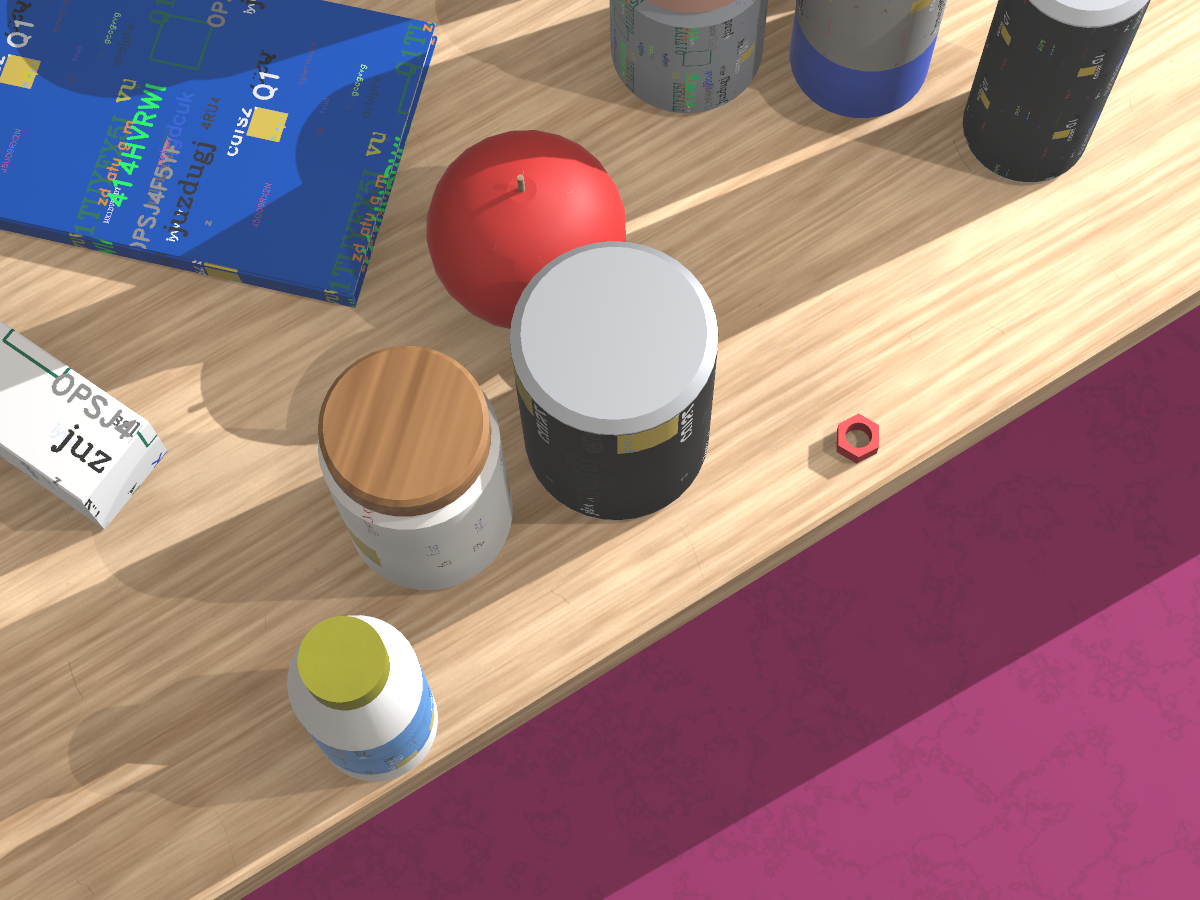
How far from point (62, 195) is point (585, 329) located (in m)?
0.26

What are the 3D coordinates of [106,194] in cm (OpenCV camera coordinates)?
(-20.5, -10.6, 86.8)

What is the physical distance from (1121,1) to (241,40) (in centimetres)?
36.8

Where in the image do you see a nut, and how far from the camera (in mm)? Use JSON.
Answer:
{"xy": [861, 426], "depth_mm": 836}

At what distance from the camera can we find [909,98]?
88.6 centimetres

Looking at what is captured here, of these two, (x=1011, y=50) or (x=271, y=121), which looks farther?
(x=271, y=121)

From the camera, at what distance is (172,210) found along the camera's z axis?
865 mm

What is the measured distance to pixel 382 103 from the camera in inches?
34.63

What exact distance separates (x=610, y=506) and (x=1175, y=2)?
339 millimetres

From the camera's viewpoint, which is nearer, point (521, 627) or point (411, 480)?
point (411, 480)

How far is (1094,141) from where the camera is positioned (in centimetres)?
88.1

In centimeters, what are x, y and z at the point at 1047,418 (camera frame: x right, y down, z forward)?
(39.0, -2.7, 182.0)

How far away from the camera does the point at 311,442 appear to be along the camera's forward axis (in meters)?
0.84

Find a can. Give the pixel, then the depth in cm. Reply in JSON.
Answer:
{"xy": [615, 378], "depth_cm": 73.2}

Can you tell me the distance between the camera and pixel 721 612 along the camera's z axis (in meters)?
1.77

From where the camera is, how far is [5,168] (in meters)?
0.87

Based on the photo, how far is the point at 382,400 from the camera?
734mm

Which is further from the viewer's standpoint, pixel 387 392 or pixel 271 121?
pixel 271 121

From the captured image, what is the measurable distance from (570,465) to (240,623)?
0.495ft
